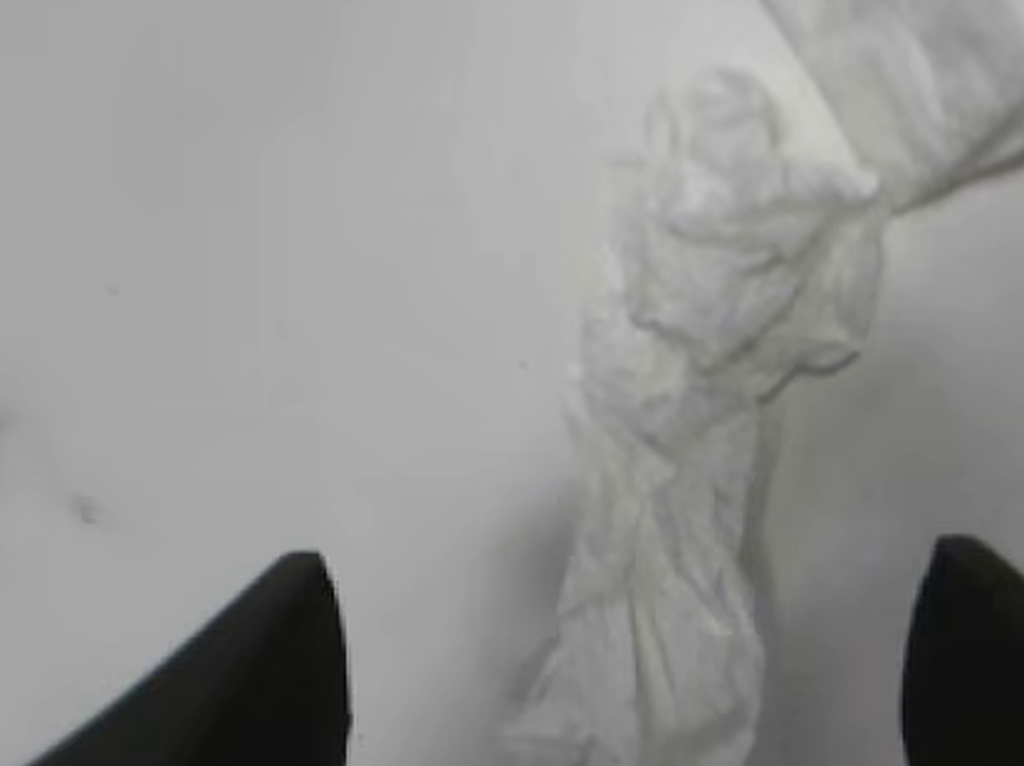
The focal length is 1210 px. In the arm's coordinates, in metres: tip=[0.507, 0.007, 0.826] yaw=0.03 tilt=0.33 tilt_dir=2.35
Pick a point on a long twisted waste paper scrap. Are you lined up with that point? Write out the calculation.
Long twisted waste paper scrap: at (696, 512)
Where the gripper would land: (687, 539)
Offset right in the picture ~ 0.001 m
Offset up in the picture ~ 0.004 m
Picture right, in the arm's axes = (cos(yaw), sin(yaw)) = (cos(0.03), sin(0.03)) = (1.000, 0.030)
Picture up, in the arm's axes = (-sin(yaw), cos(yaw)) = (-0.030, 1.000)
Move = offset right * picture right + offset up * picture up = 0.001 * (1.000, 0.030) + 0.004 * (-0.030, 1.000) = (0.001, 0.004) m
Goal = tip + move = (0.507, 0.007) + (0.001, 0.004) = (0.508, 0.011) m
Length of the move = sqrt(0.001**2 + 0.004**2) = 0.004 m
Lined up (within 0.02 m)? 0.004 < 0.02, so yes
